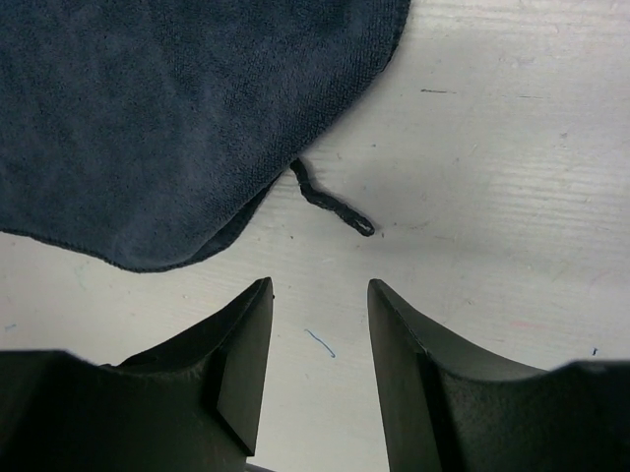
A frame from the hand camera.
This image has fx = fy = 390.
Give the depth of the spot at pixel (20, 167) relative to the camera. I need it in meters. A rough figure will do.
0.22 meters
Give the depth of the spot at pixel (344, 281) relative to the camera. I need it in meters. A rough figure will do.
0.20 meters
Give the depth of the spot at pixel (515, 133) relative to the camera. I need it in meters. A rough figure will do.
0.15 meters
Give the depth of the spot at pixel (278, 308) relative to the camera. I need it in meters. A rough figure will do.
0.22 meters
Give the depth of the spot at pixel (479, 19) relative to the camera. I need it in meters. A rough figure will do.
0.14 meters
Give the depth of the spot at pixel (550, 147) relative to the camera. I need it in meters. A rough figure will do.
0.15 meters
